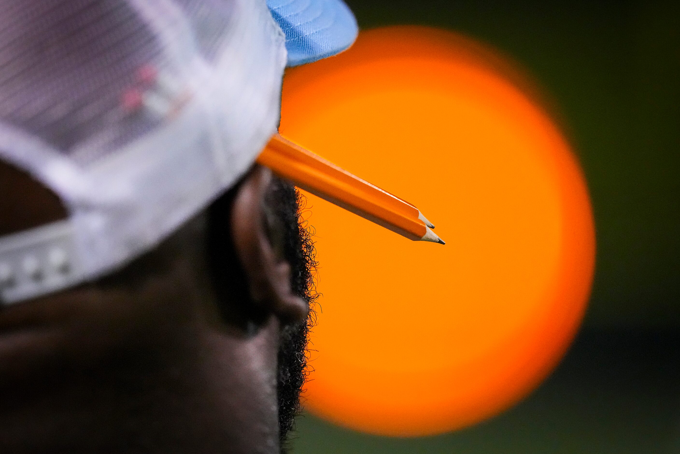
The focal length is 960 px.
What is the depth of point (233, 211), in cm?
34.6
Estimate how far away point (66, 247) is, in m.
0.321
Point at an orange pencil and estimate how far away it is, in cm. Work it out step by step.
Location: (345, 190)
Edges: (265, 148), (443, 241)
Apparent size = √((443 - 265)² + (241 - 148)²) = 201 px
Physical size ≈ 8.0 cm
Distance from the camera = focal length × physical size / apparent size = 960 × 8.0 / 201 = 38.2 cm
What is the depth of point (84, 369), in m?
0.337
